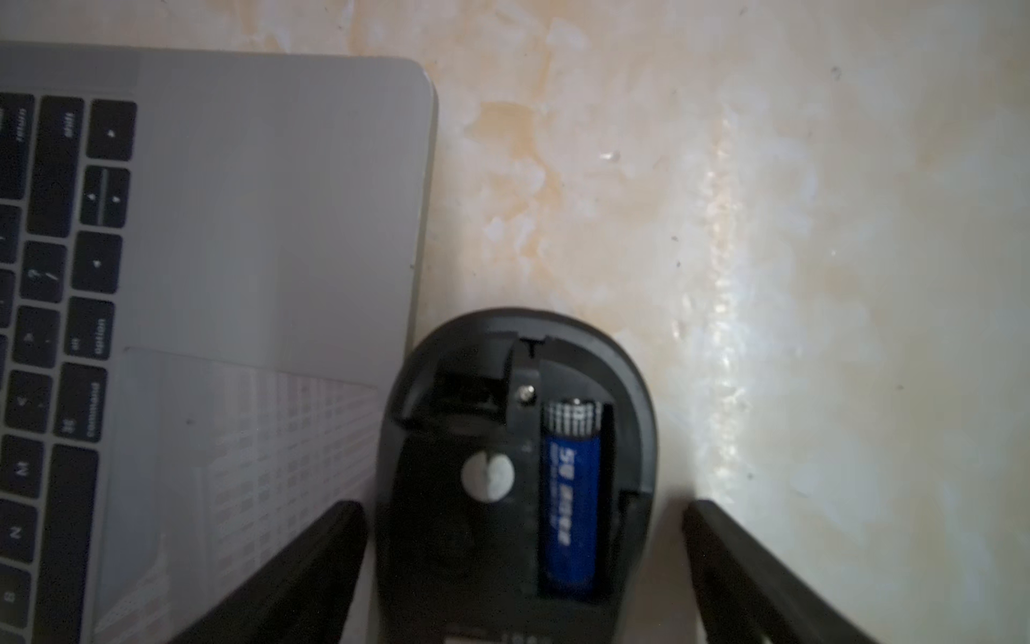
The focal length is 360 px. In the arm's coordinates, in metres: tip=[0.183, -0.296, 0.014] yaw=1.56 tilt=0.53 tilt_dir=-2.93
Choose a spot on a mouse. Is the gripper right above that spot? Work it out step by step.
Mouse: pixel (513, 473)
Spot straight below the gripper: (520, 521)
Gap right in the picture: about 0.002 m
Gap up in the picture: about 0.021 m
Picture right, in the arm's axes = (cos(yaw), sin(yaw)) = (cos(1.56), sin(1.56)) = (0.011, 1.000)
Picture up, in the arm's axes = (-sin(yaw), cos(yaw)) = (-1.000, 0.011)
Move = gap right * picture right + gap up * picture up = 0.002 * (0.011, 1.000) + 0.021 * (-1.000, 0.011) = (-0.021, 0.002) m
Goal = tip + move = (0.183, -0.296) + (-0.021, 0.002) = (0.162, -0.294) m
Length of the move = sqrt((-0.021)^2 + 0.002^2) = 0.021 m
Lined up (within 0.02 m)? 0.021 >= 0.02, so no
